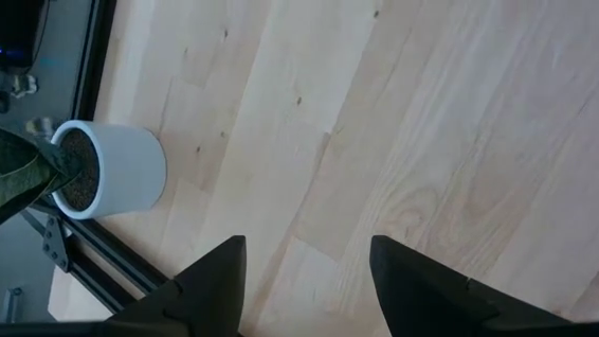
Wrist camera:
how far ahead along the gripper direction is the potted plant at (100, 167)
Answer in a sentence.
I'd say 19.8 centimeters.

need to line the fingers up with the potted plant at (100, 167), which way, left or right? Answer in a sentence.
The answer is left.

